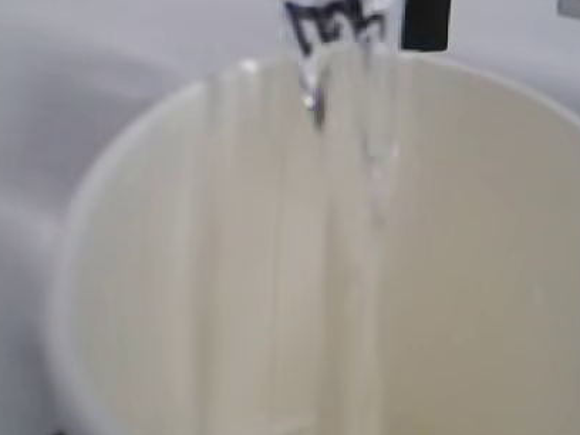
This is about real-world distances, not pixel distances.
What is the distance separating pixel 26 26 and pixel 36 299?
0.210 metres

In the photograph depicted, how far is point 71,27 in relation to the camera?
37.7cm

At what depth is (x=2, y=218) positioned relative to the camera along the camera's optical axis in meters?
0.243

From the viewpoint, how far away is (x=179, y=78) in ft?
1.106

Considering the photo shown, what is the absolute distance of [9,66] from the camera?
0.335 meters

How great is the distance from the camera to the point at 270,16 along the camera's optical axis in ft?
1.364

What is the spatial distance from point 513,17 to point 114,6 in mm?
252

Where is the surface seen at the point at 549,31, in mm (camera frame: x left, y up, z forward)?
(-165, 118, 431)

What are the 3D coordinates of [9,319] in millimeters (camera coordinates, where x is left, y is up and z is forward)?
(78, -28, 207)

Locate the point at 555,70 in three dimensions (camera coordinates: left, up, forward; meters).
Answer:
(-0.149, 0.083, 0.382)

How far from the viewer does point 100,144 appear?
0.935 ft

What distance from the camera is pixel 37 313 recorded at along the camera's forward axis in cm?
20.8

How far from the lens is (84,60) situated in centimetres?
34.6

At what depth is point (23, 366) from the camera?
0.193 m
